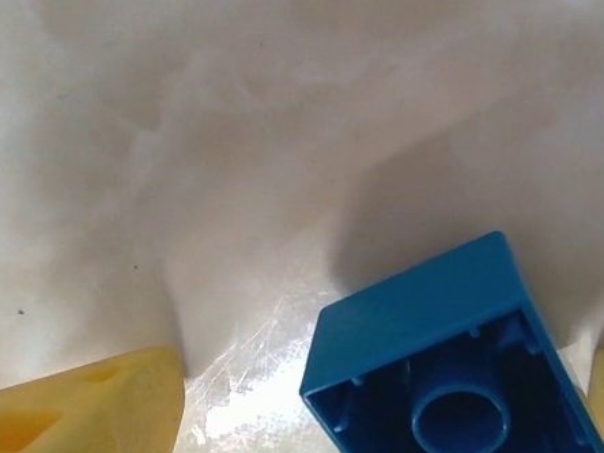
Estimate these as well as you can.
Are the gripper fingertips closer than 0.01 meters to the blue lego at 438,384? Nope
